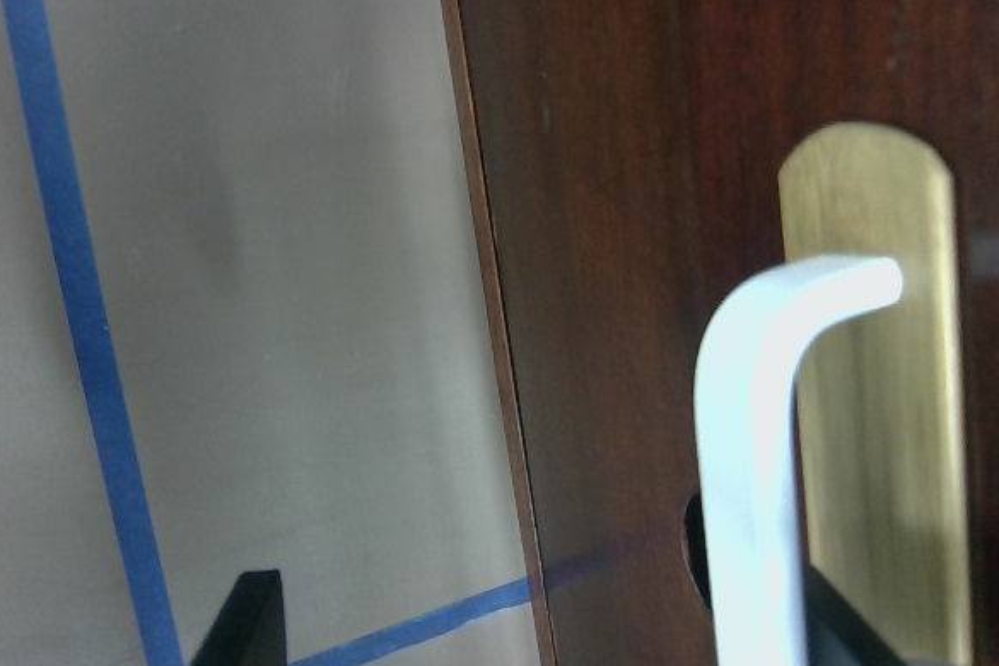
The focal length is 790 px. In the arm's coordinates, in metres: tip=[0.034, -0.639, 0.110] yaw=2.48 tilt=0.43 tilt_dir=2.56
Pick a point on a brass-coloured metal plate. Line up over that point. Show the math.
Brass-coloured metal plate: pixel (864, 186)
Spot straight below the gripper: (357, 451)
Offset right in the picture ≈ 0.039 m
Offset up in the picture ≈ 0.077 m
Picture right, in the arm's axes = (cos(yaw), sin(yaw)) = (cos(2.48), sin(2.48)) = (-0.789, 0.614)
Picture up, in the arm's axes = (-sin(yaw), cos(yaw)) = (-0.614, -0.789)
Move = offset right × picture right + offset up × picture up = 0.039 × (-0.789, 0.614) + 0.077 × (-0.614, -0.789) = (-0.078, -0.037) m
Goal = tip + move = (0.034, -0.639) + (-0.078, -0.037) = (-0.044, -0.676) m
Distance to move = √((-0.078)² + (-0.037)²) = 0.086 m
Lined up before moving (within 0.02 m)? 0.086 ≥ 0.02, so no
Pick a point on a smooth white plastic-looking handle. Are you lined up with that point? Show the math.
Smooth white plastic-looking handle: pixel (757, 335)
Spot straight below the gripper: (357, 451)
Offset right in the picture ≈ 0.014 m
Offset up in the picture ≈ 0.055 m
Picture right, in the arm's axes = (cos(yaw), sin(yaw)) = (cos(2.48), sin(2.48)) = (-0.789, 0.614)
Picture up, in the arm's axes = (-sin(yaw), cos(yaw)) = (-0.614, -0.789)
Move = offset right × picture right + offset up × picture up = 0.014 × (-0.789, 0.614) + 0.055 × (-0.614, -0.789) = (-0.045, -0.035) m
Goal = tip + move = (0.034, -0.639) + (-0.045, -0.035) = (-0.011, -0.674) m
Distance to move = √((-0.045)² + (-0.035)²) = 0.057 m
Lined up (within 0.02 m)? 0.057 ≥ 0.02, so no
